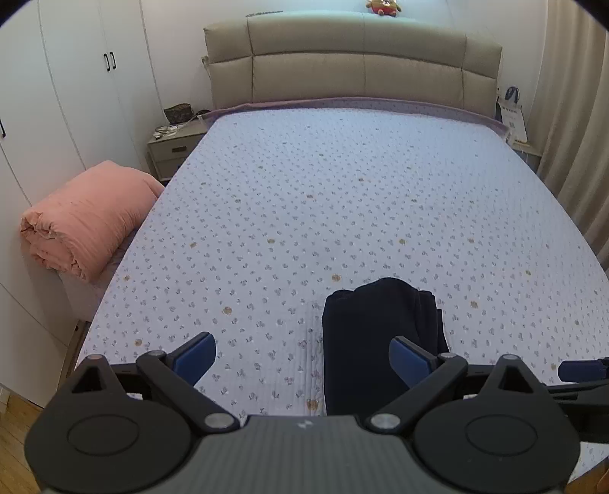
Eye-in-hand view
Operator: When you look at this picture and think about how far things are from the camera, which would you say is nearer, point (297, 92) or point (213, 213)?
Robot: Point (213, 213)
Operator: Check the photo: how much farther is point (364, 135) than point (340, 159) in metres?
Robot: 0.158m
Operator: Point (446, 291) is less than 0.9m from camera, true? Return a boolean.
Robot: True
